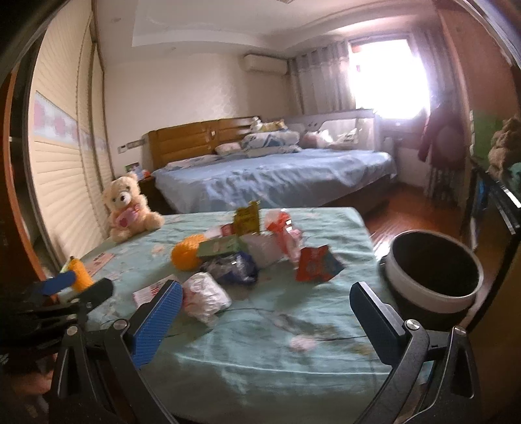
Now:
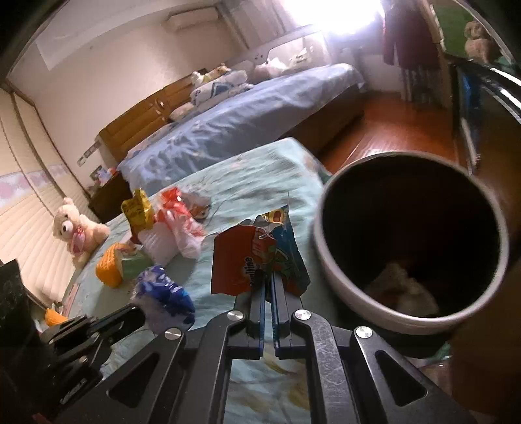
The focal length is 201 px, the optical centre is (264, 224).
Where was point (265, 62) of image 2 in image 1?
[317, 131]
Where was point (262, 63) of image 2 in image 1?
[313, 131]
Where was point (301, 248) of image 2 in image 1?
[373, 272]
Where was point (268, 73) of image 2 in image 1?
[316, 143]
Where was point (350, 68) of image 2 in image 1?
[389, 158]
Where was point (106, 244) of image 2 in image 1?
[159, 233]
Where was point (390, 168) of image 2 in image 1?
[421, 240]
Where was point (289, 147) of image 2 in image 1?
[353, 215]
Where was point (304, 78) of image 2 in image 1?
[352, 159]
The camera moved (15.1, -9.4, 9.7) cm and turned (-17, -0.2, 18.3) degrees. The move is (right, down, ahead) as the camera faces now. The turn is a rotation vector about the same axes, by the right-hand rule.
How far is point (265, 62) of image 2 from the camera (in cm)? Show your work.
Match in image 1: (317, 131)
Lens distortion: too large to triangulate
Estimated depth ≈ 170.0 cm
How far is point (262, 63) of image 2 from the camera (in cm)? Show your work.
Match in image 1: (313, 131)
Lens distortion: too large to triangulate
Estimated depth ≈ 173.2 cm
